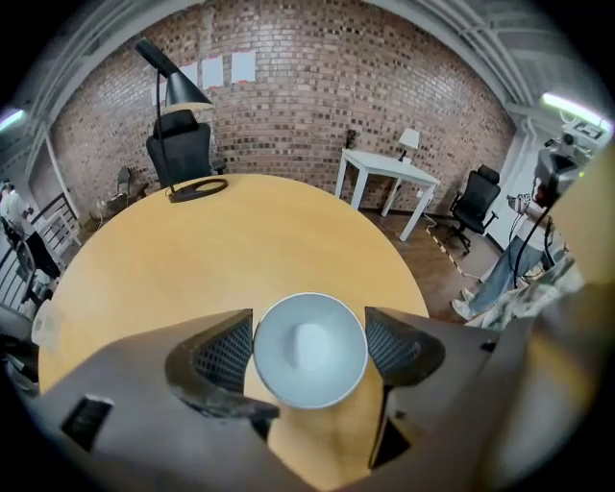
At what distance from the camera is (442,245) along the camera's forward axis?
1557 millimetres

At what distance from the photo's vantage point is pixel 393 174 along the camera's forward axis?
0.952 metres

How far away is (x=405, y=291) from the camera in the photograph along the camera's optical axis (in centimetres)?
21.8

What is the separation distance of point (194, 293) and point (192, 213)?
10.36 inches

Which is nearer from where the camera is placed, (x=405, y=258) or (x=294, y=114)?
(x=294, y=114)

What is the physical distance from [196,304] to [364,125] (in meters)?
1.788

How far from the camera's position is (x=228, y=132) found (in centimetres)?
109.4

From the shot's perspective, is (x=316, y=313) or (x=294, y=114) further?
(x=294, y=114)

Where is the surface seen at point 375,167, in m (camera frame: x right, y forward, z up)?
(0.489, 0.930, 0.554)

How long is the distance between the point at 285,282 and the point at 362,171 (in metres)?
1.073

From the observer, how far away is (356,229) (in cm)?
33.7

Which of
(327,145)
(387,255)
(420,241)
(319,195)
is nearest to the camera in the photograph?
(387,255)

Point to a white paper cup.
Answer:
[309,350]

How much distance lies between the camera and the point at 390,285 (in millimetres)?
226

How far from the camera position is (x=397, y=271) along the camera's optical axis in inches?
9.83

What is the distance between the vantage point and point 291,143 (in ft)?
4.162

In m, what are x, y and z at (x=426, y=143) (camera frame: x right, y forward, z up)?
(1.456, 1.274, 1.235)

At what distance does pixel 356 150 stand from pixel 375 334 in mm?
1732
